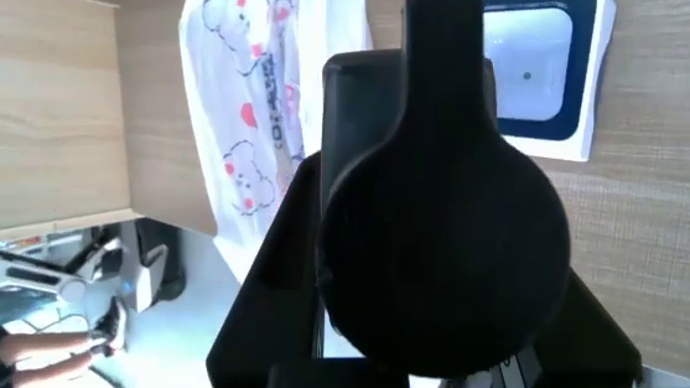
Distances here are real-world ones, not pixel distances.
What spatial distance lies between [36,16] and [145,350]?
2.158 meters

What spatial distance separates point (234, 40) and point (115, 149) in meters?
0.388

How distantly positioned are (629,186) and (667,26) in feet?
0.347

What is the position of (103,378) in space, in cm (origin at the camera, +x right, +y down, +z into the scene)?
(-156.8, 120.2, 267.1)

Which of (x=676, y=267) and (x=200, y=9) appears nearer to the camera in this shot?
(x=676, y=267)

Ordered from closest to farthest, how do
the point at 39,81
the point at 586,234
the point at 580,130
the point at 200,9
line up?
1. the point at 580,130
2. the point at 586,234
3. the point at 200,9
4. the point at 39,81

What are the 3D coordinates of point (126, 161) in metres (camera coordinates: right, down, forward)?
(-0.364, -0.054, 0.682)

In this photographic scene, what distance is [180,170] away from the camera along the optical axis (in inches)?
23.44

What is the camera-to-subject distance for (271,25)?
1.299 feet

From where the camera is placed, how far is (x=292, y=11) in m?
0.384

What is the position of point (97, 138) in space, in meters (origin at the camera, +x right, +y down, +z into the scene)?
(-0.389, -0.088, 0.640)

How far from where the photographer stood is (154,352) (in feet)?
7.286

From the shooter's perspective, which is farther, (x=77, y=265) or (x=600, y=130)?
(x=77, y=265)

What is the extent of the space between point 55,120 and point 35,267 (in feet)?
4.549

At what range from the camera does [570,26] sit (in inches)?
8.99

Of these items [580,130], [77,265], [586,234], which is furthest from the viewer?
[77,265]

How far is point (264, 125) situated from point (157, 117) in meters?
0.273

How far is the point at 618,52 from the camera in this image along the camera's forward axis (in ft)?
0.878

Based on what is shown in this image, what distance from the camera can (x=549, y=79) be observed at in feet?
0.798

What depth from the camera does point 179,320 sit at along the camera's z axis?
79.80 inches

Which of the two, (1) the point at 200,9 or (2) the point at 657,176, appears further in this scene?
(1) the point at 200,9

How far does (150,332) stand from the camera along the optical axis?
2221 millimetres

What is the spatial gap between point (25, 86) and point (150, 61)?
0.163m
